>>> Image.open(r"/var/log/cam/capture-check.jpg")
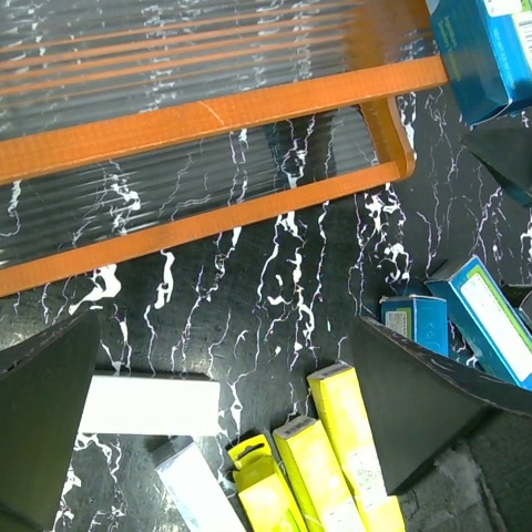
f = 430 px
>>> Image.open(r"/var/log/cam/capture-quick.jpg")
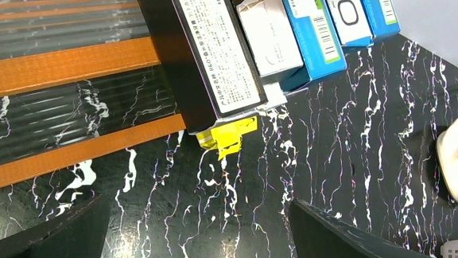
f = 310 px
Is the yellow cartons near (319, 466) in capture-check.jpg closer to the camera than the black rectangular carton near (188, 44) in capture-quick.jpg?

no

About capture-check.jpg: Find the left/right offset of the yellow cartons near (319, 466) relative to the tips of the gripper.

3.1 inches to the right

